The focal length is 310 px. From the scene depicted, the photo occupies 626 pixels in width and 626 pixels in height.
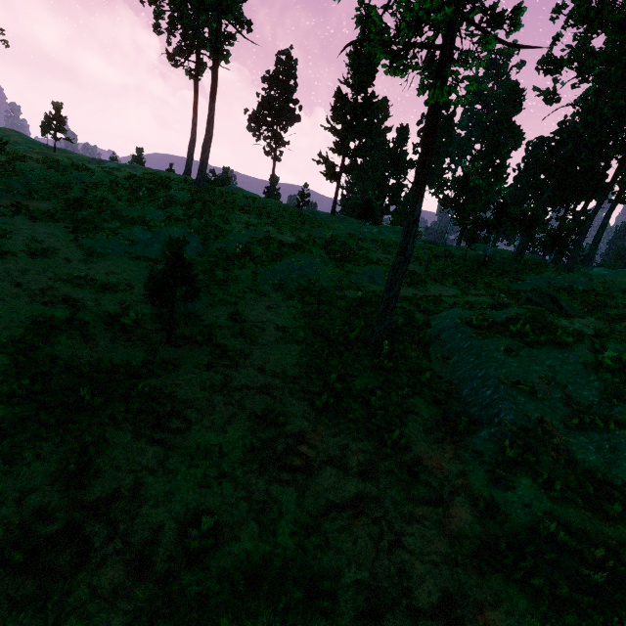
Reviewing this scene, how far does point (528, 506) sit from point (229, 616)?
6.30 m

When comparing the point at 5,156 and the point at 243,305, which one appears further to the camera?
the point at 5,156

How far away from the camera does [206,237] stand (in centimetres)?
2052

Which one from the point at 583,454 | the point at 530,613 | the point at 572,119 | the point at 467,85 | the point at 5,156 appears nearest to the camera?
the point at 530,613

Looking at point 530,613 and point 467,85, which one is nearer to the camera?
point 530,613

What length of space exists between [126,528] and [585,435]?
10.6m

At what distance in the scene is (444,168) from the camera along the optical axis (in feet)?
193

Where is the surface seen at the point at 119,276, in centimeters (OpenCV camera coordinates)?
(-875, -166, 1417)

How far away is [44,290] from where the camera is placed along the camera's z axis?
11141mm

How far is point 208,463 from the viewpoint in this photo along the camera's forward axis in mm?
6707

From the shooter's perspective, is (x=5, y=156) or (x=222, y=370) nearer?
(x=222, y=370)

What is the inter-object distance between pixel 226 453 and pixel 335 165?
149 feet

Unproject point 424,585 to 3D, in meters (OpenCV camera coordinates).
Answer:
(1.91, 4.64, 5.33)

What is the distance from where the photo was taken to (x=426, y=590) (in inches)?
207

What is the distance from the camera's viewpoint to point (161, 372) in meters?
8.91

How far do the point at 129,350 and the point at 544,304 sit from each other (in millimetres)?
20581

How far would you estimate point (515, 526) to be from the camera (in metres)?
6.44

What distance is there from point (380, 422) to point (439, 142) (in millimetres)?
60351

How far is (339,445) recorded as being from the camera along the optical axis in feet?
26.3

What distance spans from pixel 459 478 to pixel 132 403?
8170 mm

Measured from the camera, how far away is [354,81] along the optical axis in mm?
39125

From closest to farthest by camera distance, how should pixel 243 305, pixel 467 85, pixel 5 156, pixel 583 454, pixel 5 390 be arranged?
pixel 5 390
pixel 583 454
pixel 467 85
pixel 243 305
pixel 5 156

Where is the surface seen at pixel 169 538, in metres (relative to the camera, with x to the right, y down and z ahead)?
(-2.38, 3.74, 5.20)
